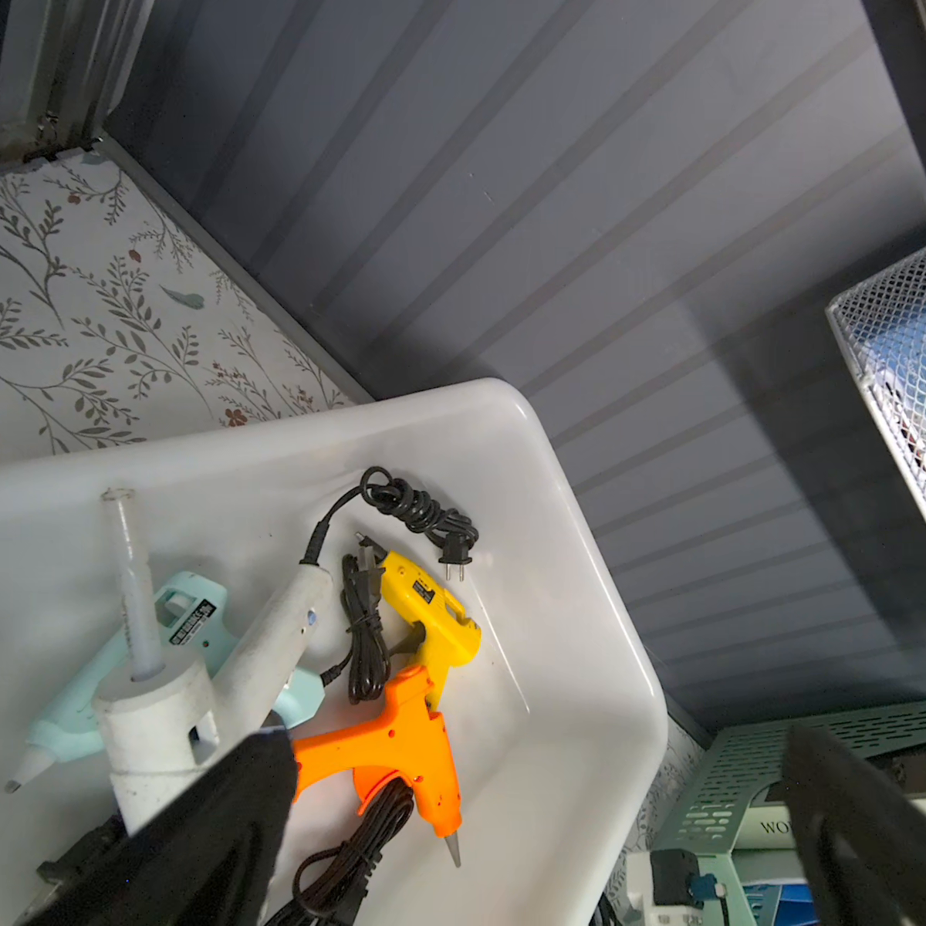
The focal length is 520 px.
Forward gap along the approach axis between gripper tips and the orange glue gun near 390,747? Answer: Approximately 15.9cm.
How far must I translate sideways so my jaws align with the orange glue gun near 390,747? Answer: 9.1cm to the left, approximately.
What is the lateral distance, with direction, from the gripper tips to the yellow glue gun near 426,606? Answer: 8.2cm to the left.
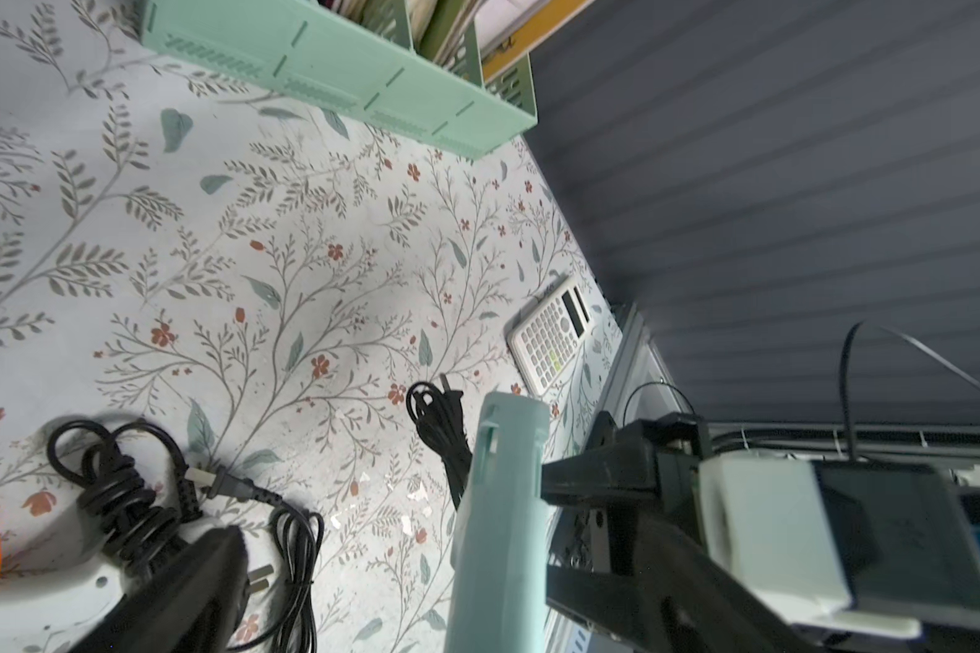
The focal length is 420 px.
Forward gap along the approach axis between gripper tips and the pale blue glue gun near 491,578? Answer: Approximately 1.7cm.
How far must I translate sideways so my jaws align with the pale blue glue gun near 491,578? Answer: 1.7cm to the right, approximately.
